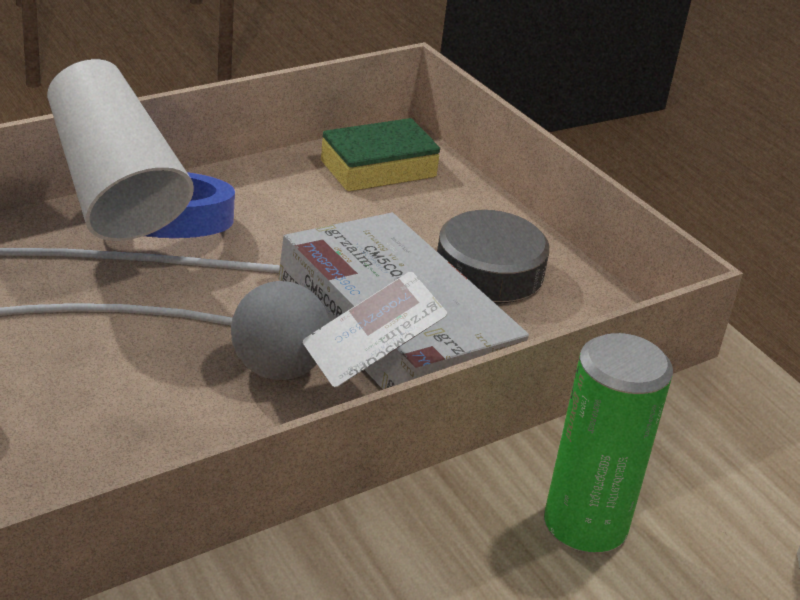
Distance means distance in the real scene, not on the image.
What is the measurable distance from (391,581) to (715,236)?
1830mm

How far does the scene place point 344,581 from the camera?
2.611 ft

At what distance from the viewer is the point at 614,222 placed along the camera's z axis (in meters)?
1.064

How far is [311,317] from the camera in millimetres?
902

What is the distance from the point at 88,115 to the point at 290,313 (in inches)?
8.20

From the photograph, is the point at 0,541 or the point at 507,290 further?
the point at 507,290

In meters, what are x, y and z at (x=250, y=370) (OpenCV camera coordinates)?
(-0.102, 0.048, 0.939)

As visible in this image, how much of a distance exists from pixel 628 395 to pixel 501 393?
140mm

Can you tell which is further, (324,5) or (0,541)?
(324,5)

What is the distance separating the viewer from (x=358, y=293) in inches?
37.46

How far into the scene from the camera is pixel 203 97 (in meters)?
1.118

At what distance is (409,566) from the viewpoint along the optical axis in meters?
0.811

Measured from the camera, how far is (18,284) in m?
0.992

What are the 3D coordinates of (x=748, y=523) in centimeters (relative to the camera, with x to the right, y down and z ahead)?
(22.1, 14.2, 87.1)

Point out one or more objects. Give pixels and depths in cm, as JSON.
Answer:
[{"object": "sponge", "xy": [379, 154], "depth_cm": 114.1}, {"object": "can", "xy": [606, 441], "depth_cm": 77.9}]

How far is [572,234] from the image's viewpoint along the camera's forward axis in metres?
1.112

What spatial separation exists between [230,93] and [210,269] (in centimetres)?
17.7
